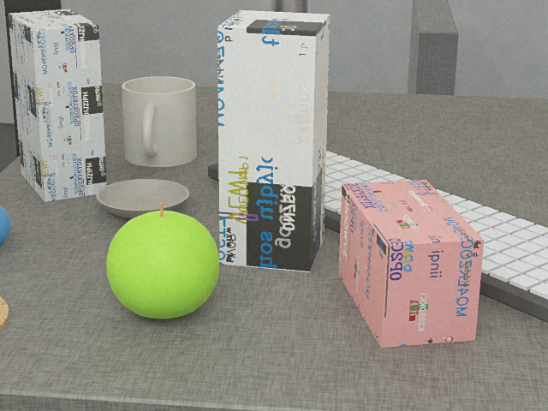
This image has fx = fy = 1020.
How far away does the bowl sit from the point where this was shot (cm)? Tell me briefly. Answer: Depth: 97.4 cm.
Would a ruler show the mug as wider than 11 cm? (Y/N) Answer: N
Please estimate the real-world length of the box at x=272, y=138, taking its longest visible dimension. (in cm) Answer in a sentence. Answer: I'd put the box at x=272, y=138 at 20.5 cm.
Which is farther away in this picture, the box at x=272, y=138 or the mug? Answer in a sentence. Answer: The mug sits farther back.
